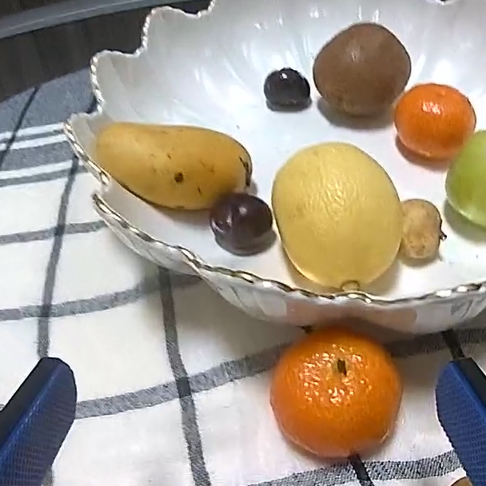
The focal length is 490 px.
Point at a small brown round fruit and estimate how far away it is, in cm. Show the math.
Pixel: (423, 224)
Edges: (421, 260), (424, 199)
Apparent span = sqrt((424 - 421)^2 + (260 - 199)^2) = 61 px
True span ≈ 2.7 cm
Distance from the camera = focal length * true span / apparent span = 490 * 2.7 / 61 = 21.7 cm
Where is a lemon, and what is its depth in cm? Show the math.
Pixel: (339, 213)
Edges: (278, 230), (398, 200)
Apparent span = sqrt((398 - 278)^2 + (230 - 200)^2) = 124 px
True span ≈ 5.1 cm
Distance from the camera = focal length * true span / apparent span = 490 * 5.1 / 124 = 20.2 cm
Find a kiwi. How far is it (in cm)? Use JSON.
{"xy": [361, 65], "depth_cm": 27.0}
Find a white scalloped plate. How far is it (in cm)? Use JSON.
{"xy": [201, 69], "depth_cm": 30.8}
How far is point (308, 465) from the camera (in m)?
0.169
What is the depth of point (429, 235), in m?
0.209
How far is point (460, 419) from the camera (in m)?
0.097
